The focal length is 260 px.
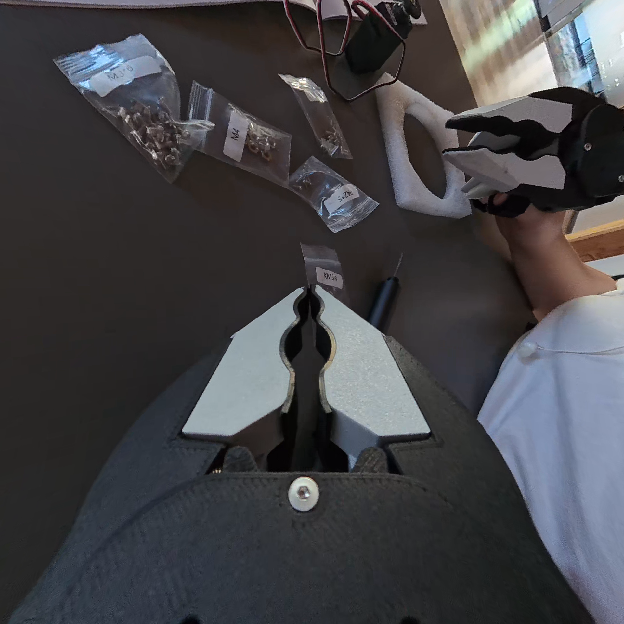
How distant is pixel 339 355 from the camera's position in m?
0.088

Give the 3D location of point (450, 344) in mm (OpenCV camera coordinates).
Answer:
(134, 31, 253)

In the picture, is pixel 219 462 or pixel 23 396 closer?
pixel 219 462

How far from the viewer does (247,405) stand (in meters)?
0.071

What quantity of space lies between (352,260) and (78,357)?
0.161 meters

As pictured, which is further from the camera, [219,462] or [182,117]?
[182,117]

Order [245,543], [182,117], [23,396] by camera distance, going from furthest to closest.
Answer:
[182,117]
[23,396]
[245,543]

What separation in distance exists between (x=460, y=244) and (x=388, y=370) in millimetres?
272

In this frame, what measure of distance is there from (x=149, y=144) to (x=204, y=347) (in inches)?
3.95

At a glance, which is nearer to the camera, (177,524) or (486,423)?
(177,524)

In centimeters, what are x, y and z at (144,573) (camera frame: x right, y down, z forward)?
(-2.6, 4.1, 4.1)

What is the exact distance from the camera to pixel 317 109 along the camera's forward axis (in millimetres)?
186

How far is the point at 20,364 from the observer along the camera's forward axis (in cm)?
9.3

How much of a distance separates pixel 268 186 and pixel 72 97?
0.092 metres

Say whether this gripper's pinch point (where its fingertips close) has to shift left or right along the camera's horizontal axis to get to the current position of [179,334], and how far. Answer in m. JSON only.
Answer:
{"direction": "left", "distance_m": 0.061}

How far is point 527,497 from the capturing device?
0.681ft

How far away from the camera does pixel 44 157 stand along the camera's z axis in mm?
104

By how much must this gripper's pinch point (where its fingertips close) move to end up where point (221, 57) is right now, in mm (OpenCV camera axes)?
(-53, -137, 2)

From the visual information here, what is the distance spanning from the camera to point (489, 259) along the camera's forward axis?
0.332 m

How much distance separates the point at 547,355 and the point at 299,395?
0.879 ft

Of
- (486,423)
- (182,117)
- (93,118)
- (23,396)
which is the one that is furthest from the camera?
(486,423)

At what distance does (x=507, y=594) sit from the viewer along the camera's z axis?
39 millimetres

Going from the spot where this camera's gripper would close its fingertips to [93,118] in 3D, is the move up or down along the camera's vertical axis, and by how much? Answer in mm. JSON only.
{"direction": "up", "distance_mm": 71}

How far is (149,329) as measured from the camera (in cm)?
11.6

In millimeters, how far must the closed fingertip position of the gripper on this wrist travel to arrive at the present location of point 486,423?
231

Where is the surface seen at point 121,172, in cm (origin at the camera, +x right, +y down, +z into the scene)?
(-8.6, -6.3, 11.8)

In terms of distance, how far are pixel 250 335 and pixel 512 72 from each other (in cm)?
668.6
